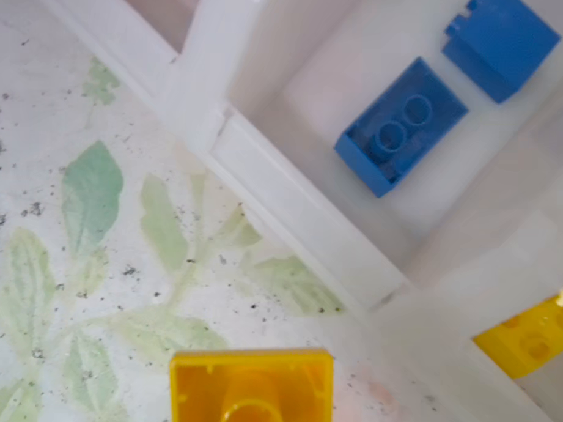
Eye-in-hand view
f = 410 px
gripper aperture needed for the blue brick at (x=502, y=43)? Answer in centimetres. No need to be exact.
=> I'd put it at 4 cm.
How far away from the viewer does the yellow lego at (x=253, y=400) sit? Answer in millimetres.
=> The depth is 79 mm.
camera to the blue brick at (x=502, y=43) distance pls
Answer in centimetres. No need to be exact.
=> Roughly 19 cm from the viewpoint.
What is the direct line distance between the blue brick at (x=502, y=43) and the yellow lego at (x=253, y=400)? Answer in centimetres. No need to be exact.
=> Just about 20 cm.
